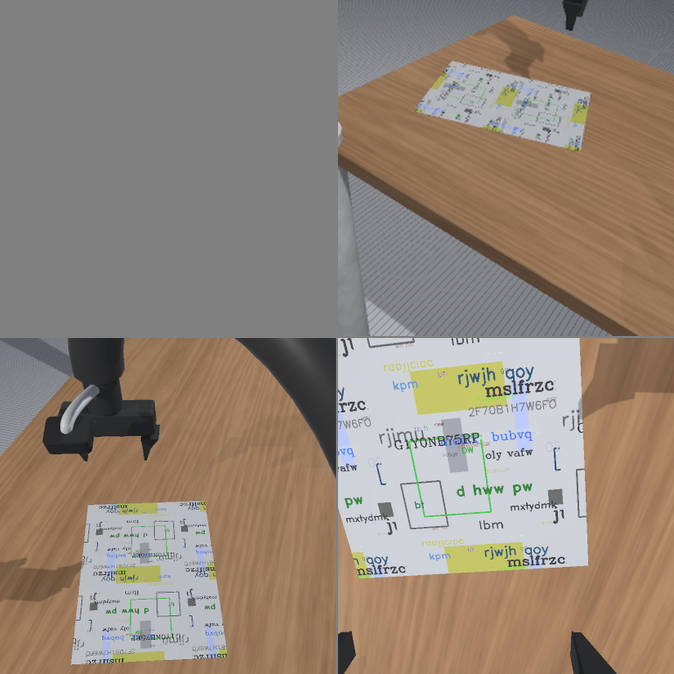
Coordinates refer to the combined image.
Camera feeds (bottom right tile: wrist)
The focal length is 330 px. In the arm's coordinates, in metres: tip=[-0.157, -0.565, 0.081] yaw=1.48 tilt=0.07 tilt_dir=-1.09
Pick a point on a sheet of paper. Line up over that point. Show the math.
Sheet of paper: at (448, 432)
Where the gripper would land: (504, 503)
Offset right in the picture: about -0.043 m
Offset up in the picture: about 0.058 m
Picture right, in the arm's axes = (cos(yaw), sin(yaw)) = (cos(1.48), sin(1.48)) = (0.091, 0.996)
Picture up, in the arm's axes = (-sin(yaw), cos(yaw)) = (-0.996, 0.091)
Move = offset right * picture right + offset up * picture up = -0.043 * (0.091, 0.996) + 0.058 * (-0.996, 0.091) = (-0.062, -0.038) m
New position = tip + move = (-0.157, -0.565) + (-0.062, -0.038) = (-0.219, -0.603) m
Distance to move = sqrt((-0.062)^2 + (-0.038)^2) = 0.073 m
Lined up before the move (within 0.02 m)? 0.073 >= 0.02, so no
